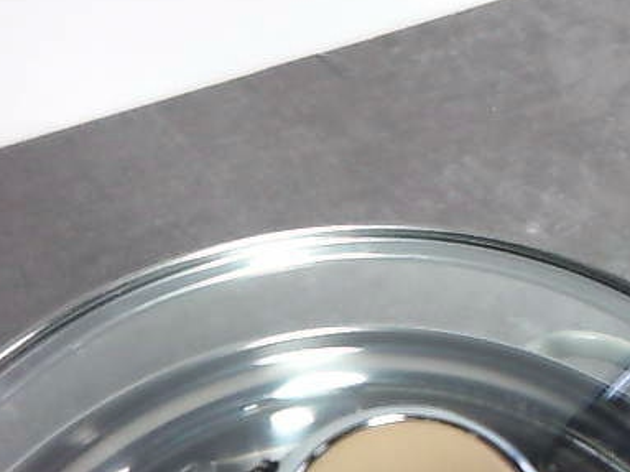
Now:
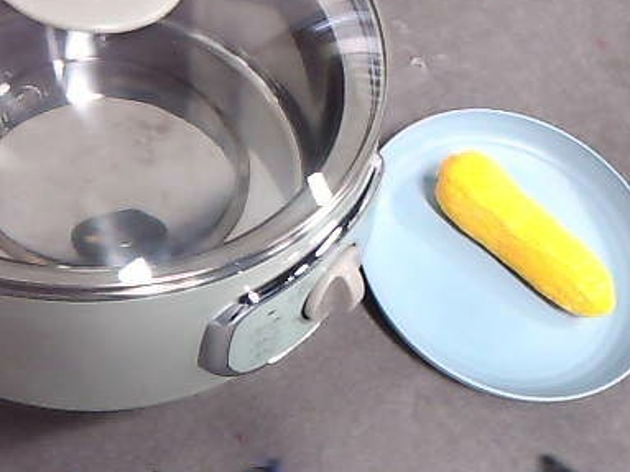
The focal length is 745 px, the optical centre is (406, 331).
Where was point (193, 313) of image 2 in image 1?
out of view
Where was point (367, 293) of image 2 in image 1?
out of view
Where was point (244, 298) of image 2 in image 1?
out of view
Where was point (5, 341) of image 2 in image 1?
out of view
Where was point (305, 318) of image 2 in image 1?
out of view
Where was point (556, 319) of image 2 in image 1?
out of view
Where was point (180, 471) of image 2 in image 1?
out of view
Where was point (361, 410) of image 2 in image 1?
out of view
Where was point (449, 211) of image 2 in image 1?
out of view
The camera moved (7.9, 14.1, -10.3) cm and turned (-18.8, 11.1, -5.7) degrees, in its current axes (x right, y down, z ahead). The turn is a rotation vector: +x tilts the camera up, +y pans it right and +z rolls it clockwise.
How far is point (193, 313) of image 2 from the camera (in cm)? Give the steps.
In image 1: out of view, so can't triangulate
Estimated depth ≈ 28.2 cm
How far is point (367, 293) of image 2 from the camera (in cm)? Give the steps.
In image 1: out of view, so can't triangulate
Estimated depth ≈ 43.5 cm
